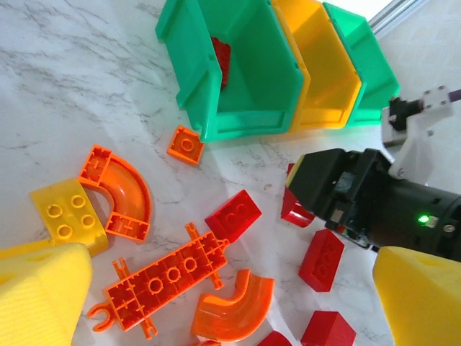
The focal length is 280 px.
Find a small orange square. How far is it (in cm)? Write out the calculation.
Position in the image: (186, 147)
Endpoints: (172, 138), (201, 153)
Size in the image = sqrt((201 - 172)**2 + (153 - 138)**2) = 33 px
True size ~ 3.3 cm
Depth = focal length * true size / size in the image = 280 * 3.3 / 33 = 28.0 cm
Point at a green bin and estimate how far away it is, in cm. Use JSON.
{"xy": [256, 104], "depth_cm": 36.2}
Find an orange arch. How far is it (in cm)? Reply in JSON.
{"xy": [221, 320], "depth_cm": 23.8}
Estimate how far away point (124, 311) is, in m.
0.195
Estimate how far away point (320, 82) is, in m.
0.427
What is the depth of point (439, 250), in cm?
16.9
